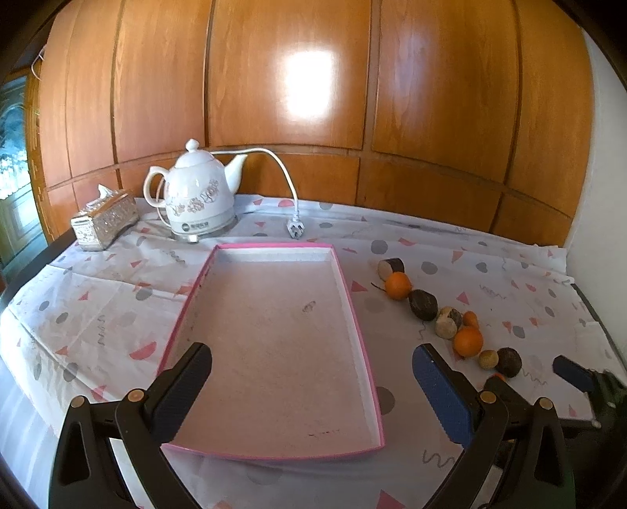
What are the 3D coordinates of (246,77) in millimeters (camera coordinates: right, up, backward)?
(-146, 443, -397)

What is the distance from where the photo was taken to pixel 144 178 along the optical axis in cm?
56.2

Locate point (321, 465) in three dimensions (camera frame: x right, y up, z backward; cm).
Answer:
(0.8, -15.2, -14.5)

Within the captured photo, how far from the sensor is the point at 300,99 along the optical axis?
1.389 feet

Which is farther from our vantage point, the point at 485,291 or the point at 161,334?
the point at 485,291

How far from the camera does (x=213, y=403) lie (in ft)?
0.598

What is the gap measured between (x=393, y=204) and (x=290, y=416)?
504 mm

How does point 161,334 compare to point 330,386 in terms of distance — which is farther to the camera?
point 161,334

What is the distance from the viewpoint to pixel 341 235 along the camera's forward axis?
1.549 feet

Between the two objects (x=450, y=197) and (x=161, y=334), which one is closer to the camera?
(x=161, y=334)

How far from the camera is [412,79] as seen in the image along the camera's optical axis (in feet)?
1.173

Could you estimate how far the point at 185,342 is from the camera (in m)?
0.233

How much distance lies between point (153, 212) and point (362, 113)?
589 millimetres

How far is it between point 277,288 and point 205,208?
22.8 centimetres

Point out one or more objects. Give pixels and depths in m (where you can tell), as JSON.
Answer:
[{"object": "white floral kettle", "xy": [200, 196], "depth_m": 0.396}, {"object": "silver tissue box", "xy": [104, 223]}, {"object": "shallow pink-rimmed tray", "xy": [281, 346], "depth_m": 0.245}]

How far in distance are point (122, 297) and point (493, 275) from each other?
67.9 centimetres

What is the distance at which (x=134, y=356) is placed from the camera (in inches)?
8.26

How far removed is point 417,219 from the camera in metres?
0.526
